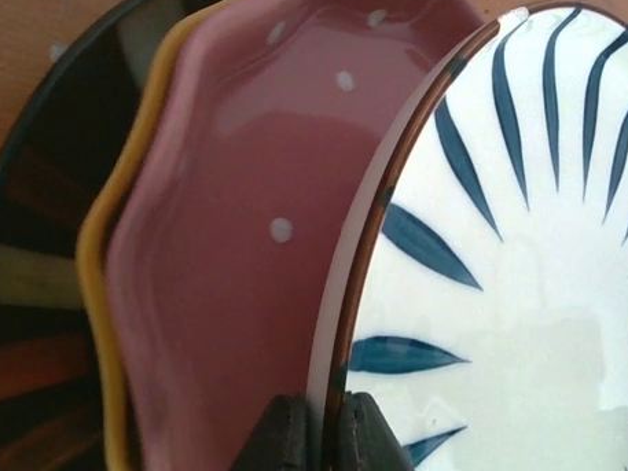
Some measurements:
Operator: What depth does the camera see point (x=278, y=0) at?
Robot: Seen from the camera, point (x=278, y=0) lies at a depth of 12.9 cm.
Operator: which one is more distant point (x=215, y=278) or point (x=584, y=431)
Robot: Of the two, point (x=215, y=278) and point (x=584, y=431), the farther is point (x=584, y=431).
Operator: Which is closer to where the photo was taken from, point (x=496, y=441) or point (x=362, y=70)?
Robot: Looking at point (x=496, y=441) and point (x=362, y=70), what sits nearer the lens is point (x=496, y=441).
